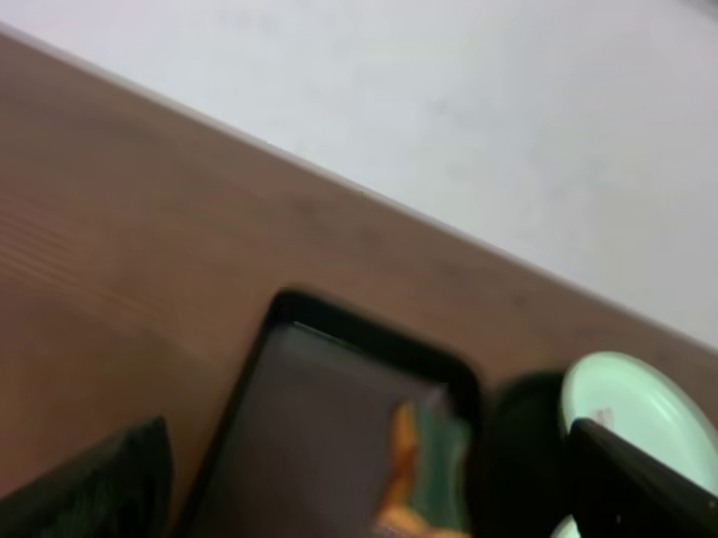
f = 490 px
Prompt: how far is the sponge near x=409, y=464 in front of gripper along the direction its pointing
[millimetres]
Response: 178

Prompt: Which way is the sponge near x=409, y=464 from the fingertips, left or right, and how far (millimetres)?
Response: 29 right

